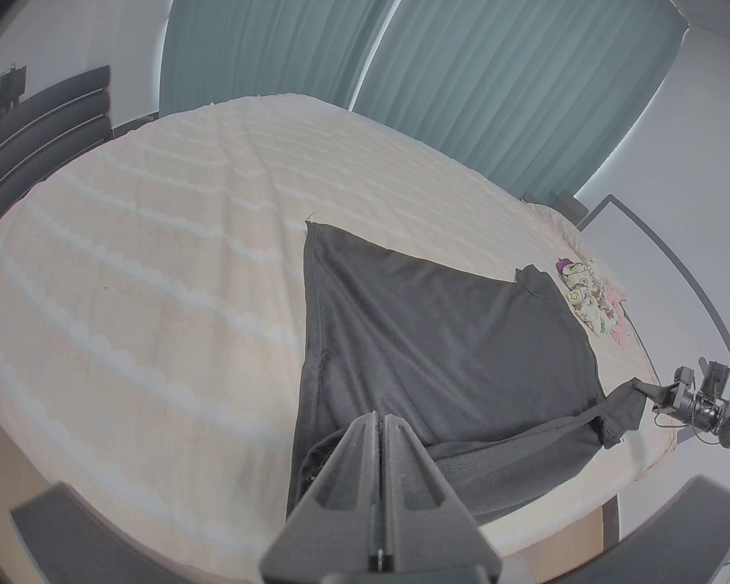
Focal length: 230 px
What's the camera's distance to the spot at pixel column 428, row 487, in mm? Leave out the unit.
49

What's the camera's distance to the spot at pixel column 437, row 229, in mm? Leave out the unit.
423

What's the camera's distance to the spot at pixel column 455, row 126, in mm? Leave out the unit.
1254

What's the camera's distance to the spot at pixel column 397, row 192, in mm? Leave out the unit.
470

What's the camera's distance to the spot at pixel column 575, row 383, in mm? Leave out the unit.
283

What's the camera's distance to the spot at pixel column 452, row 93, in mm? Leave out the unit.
1104

